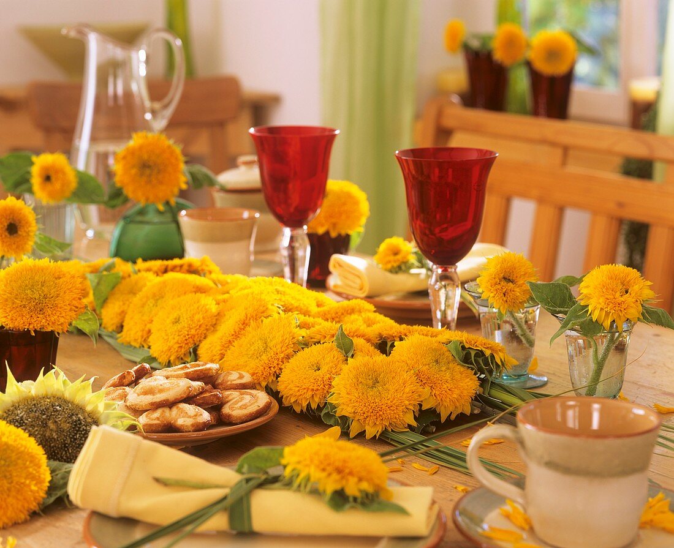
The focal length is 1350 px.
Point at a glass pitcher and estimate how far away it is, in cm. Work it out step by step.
Pixel: (116, 109)
Edges: (87, 237), (146, 33)
Size in pixels = √((146 - 87)² + (237 - 33)²) = 212 px
Physical size ≈ 27.3 cm
Distance from the camera = focal length × physical size / size in pixels = 1350 × 27.3 / 212 = 173.8 cm
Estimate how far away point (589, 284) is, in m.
1.049
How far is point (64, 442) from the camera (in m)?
0.964
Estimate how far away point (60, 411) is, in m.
0.972
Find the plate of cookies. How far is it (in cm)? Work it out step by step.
Pixel: (189, 401)
Edges: (106, 395), (277, 408)
Size in pixels = √((277 - 106)² + (408 - 395)²) = 171 px
Physical size ≈ 12.9 cm
Distance from the camera = focal length × physical size / size in pixels = 1350 × 12.9 / 171 = 101.8 cm
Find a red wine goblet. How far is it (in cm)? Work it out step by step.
Pixel: (445, 214)
Edges: (444, 326), (445, 147)
Size in pixels = √((445 - 444)² + (326 - 147)²) = 179 px
Physical size ≈ 15.5 cm
Distance from the camera = focal length × physical size / size in pixels = 1350 × 15.5 / 179 = 116.9 cm
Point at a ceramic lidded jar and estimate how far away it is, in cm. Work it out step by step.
Pixel: (249, 198)
Edges: (233, 169), (275, 251)
Size in pixels = √((275 - 233)² + (251 - 169)²) = 92 px
Physical size ≈ 11.4 cm
Distance from the camera = focal length × physical size / size in pixels = 1350 × 11.4 / 92 = 167.3 cm
